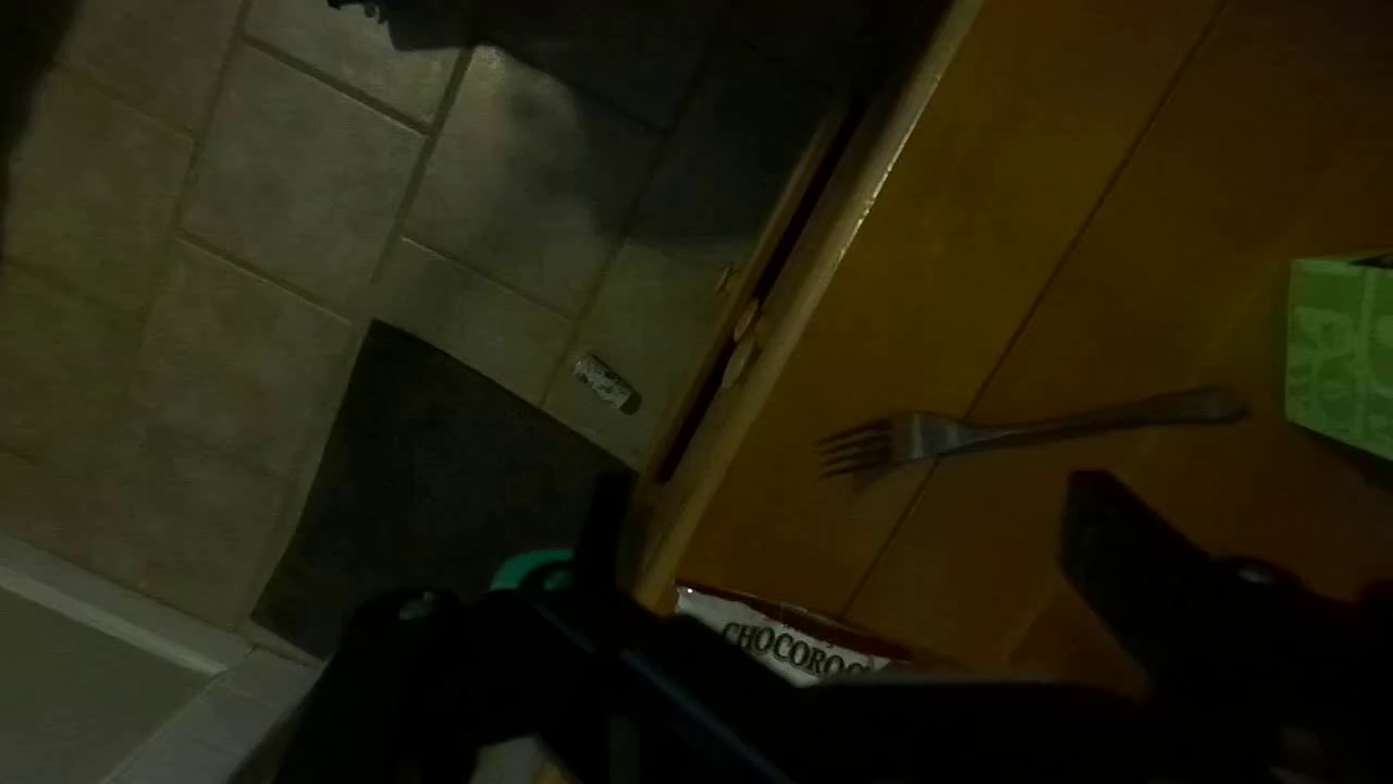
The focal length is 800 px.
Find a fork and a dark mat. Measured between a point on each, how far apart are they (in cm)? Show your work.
Fork: pixel (957, 436), depth ≈ 35.7 cm
Dark mat: pixel (435, 480), depth ≈ 124.5 cm
Offset across the image ≈ 54.0 cm
Depth offset = 124.5 - 35.7 = 88.8 cm
Total distance = √(offset across the image² + depth offset²) = √(54.0² + 88.8²) = 103.9 cm
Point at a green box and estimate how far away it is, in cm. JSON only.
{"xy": [1338, 359], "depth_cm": 32.5}
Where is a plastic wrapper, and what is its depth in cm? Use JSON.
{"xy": [779, 640], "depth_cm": 35.2}
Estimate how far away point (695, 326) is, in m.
1.158
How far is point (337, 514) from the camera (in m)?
1.270
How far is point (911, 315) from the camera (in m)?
0.354
